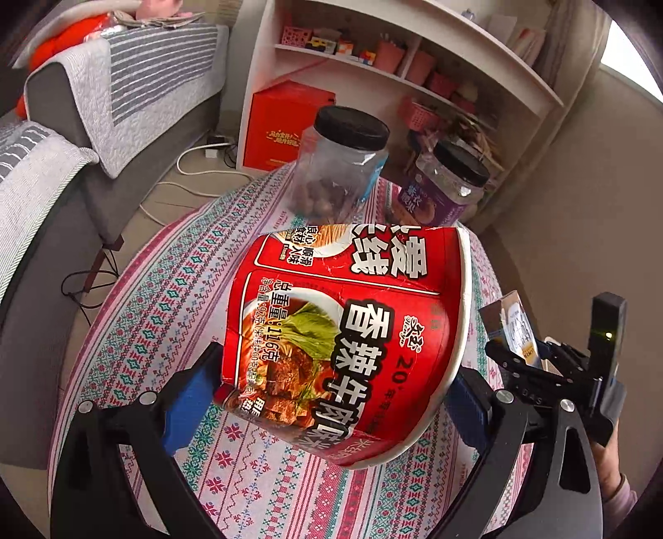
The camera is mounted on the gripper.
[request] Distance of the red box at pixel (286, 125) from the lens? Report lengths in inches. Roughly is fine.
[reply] Maybe 29 in.
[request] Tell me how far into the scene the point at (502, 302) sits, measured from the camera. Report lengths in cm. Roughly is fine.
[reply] The depth is 23 cm.
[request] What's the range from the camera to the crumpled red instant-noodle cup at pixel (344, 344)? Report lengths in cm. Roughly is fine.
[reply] The camera is 8 cm from the crumpled red instant-noodle cup at pixel (344, 344).
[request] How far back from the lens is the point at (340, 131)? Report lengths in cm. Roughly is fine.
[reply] It's 25 cm away.
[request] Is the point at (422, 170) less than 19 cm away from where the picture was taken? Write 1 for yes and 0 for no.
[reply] 0
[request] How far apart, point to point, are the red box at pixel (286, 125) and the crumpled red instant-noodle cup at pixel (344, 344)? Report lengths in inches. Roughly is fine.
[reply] I'd say 33 in.
